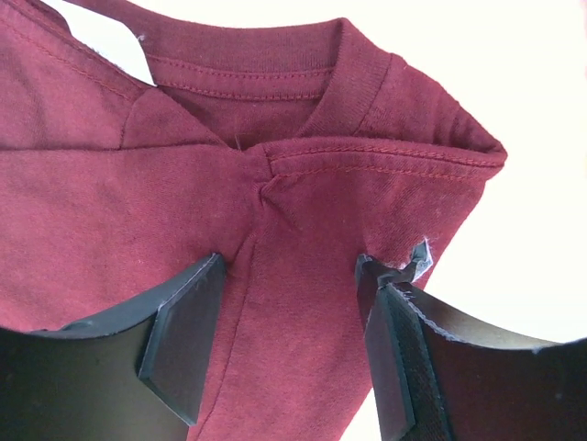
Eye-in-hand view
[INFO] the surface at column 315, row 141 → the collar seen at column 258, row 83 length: 3.1 centimeters
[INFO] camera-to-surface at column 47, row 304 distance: 16.8 centimeters
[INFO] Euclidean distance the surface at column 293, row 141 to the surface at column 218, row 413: 13.3 centimeters
